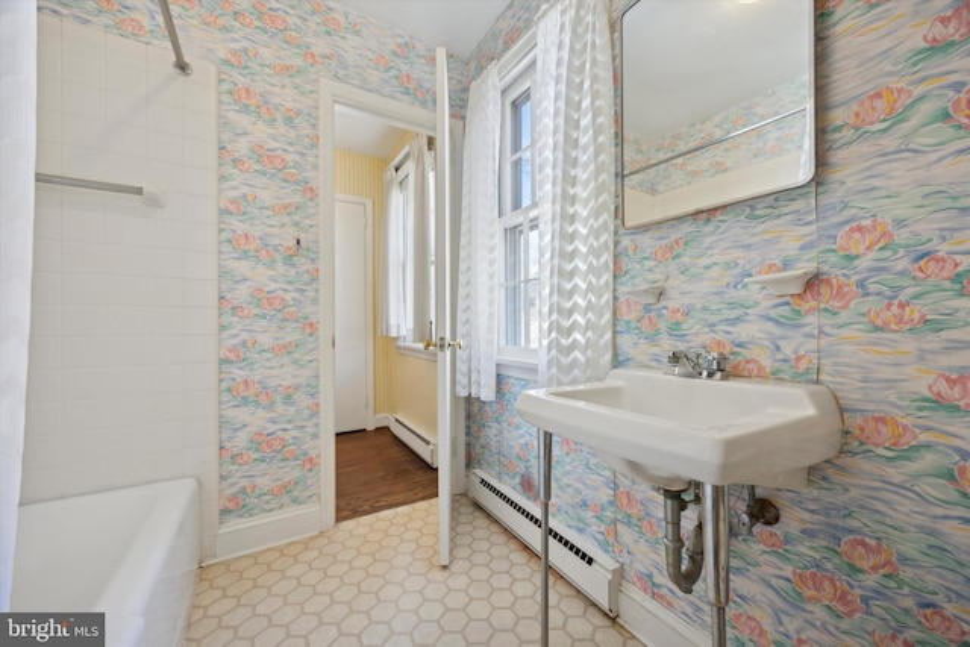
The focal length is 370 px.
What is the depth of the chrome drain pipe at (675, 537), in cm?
90.7
